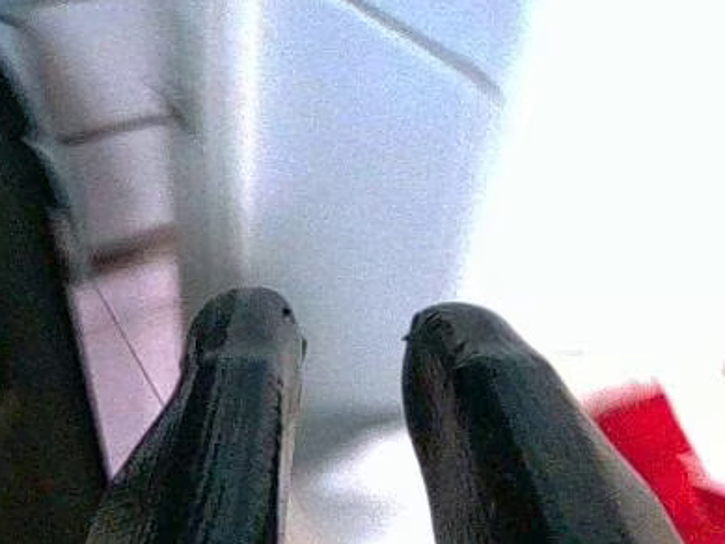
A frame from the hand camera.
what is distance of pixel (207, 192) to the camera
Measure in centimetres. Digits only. 33.8
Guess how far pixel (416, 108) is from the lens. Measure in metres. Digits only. 0.226
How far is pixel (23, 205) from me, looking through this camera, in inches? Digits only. 13.1
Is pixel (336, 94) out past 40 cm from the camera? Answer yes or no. no
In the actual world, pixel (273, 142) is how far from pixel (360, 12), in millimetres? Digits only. 78
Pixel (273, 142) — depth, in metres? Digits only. 0.296
